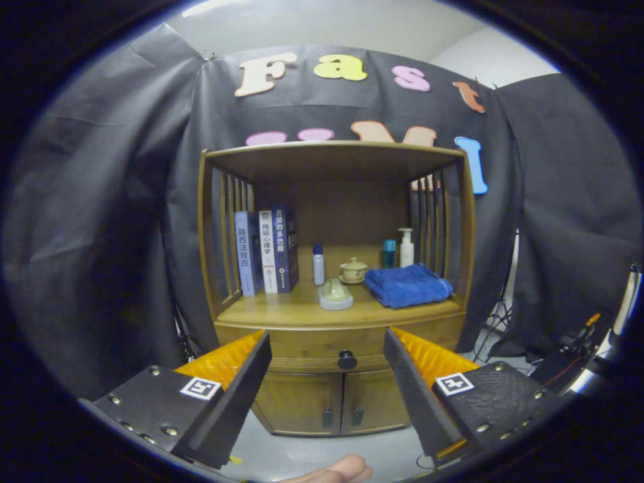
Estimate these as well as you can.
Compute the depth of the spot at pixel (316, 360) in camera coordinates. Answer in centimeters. Its depth is about 38.3 cm.
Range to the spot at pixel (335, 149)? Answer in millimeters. About 399 mm.
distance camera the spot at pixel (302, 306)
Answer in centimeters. Approximately 48.0 cm.
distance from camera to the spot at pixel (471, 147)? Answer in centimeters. About 73.9 cm.
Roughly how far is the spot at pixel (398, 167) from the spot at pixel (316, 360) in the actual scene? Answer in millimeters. It comes to 557 mm.
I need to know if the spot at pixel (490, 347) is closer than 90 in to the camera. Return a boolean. true
